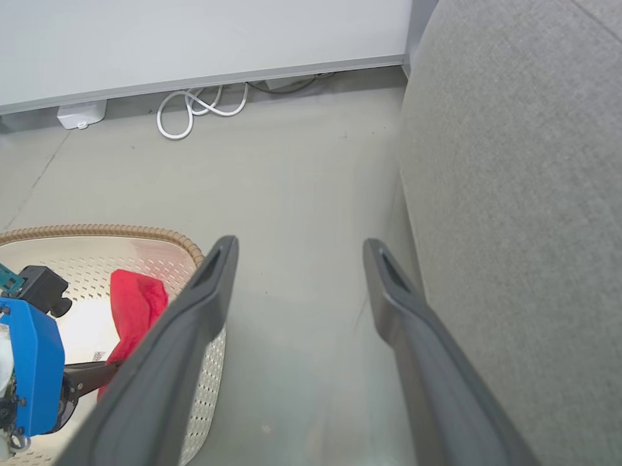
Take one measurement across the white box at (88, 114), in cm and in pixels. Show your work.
Actual size: about 9.7 cm
Edge pixels: (58, 119), (105, 112)
Size in the image = sqrt((105 - 58)^2 + (119 - 112)^2) = 48 px
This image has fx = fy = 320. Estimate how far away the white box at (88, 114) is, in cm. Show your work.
Distance = focal length * actual size / size in the image = 320 * 9.7 / 48 = 64.7 cm
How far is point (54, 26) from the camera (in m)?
0.518
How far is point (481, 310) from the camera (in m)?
0.184
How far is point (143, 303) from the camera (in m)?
0.339
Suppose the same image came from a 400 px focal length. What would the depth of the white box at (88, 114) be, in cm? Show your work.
Distance = focal length * actual size / size in the image = 400 * 9.7 / 48 = 80.8 cm
